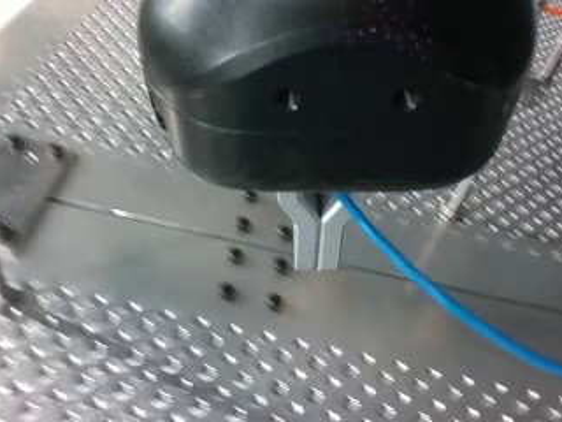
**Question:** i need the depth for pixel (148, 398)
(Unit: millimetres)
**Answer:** 273

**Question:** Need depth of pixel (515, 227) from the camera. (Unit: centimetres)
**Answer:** 42.7

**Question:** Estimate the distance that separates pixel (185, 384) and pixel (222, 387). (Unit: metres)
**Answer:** 0.020

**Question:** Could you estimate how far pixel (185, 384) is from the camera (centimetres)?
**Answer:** 28.2

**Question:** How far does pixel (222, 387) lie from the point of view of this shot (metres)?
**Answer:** 0.284

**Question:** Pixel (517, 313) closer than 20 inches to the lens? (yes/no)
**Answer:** yes

